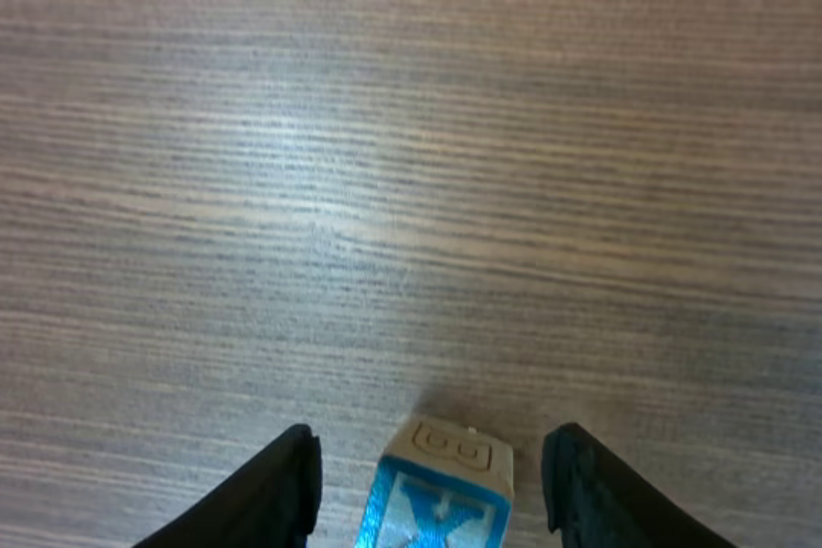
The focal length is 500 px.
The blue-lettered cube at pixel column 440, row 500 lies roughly 14 mm from the fingertips.
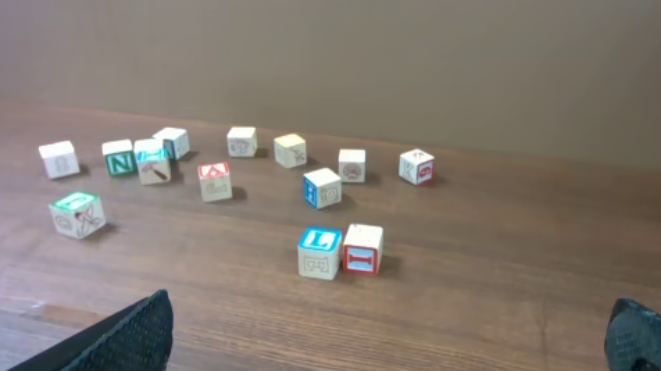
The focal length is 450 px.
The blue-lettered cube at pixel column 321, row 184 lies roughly 378 mm from the fingertips.
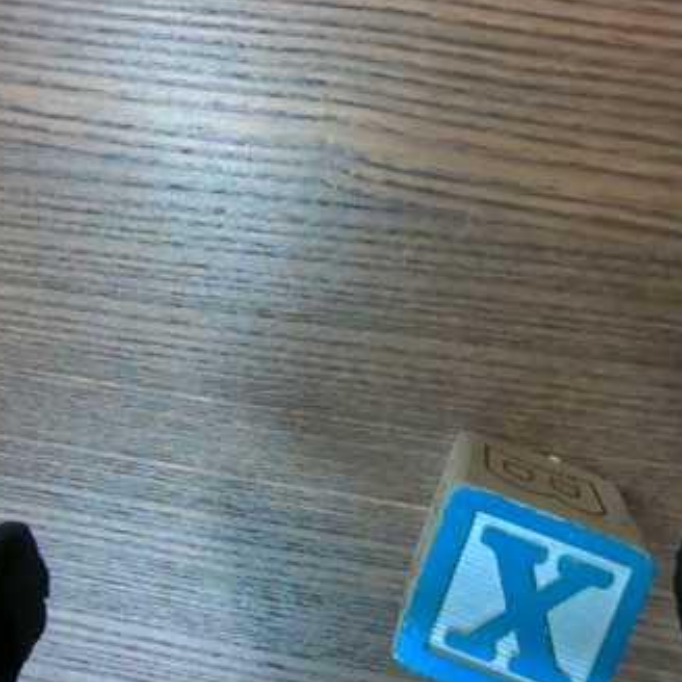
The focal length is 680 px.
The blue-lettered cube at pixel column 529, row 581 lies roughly 23 mm from the fingertips.
